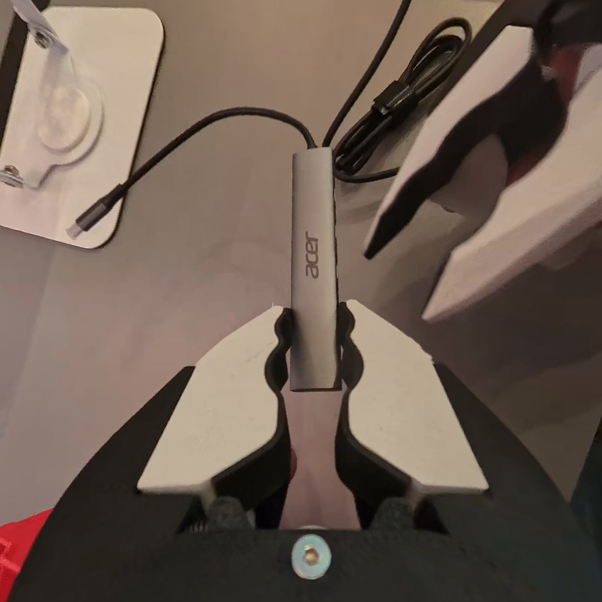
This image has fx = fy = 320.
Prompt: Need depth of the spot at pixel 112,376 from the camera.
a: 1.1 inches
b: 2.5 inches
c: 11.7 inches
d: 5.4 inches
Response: c

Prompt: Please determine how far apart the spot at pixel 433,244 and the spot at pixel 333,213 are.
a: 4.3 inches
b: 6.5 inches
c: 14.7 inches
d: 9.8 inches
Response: a

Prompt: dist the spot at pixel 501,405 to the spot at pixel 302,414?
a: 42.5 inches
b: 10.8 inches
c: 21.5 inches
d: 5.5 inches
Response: d

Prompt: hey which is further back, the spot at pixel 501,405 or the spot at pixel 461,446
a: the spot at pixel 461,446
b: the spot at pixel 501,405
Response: b

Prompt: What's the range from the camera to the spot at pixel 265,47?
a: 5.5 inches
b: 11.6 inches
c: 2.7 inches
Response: b

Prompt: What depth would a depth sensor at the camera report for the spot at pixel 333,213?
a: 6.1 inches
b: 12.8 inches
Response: a

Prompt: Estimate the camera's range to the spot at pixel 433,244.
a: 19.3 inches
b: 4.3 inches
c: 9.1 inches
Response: c

